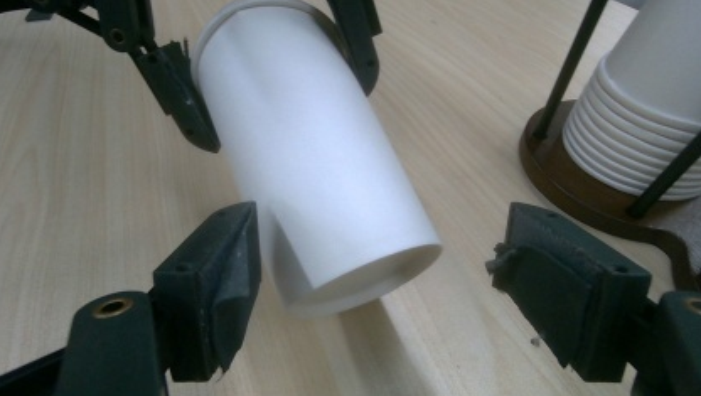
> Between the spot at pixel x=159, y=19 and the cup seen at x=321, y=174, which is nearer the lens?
cup seen at x=321, y=174
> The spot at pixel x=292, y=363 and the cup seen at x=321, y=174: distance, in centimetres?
8.5
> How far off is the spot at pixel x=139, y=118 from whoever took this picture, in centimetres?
24.1
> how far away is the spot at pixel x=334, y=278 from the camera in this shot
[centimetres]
9.1
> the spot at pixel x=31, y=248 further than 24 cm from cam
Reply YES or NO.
NO
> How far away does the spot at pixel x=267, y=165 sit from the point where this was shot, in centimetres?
10.3
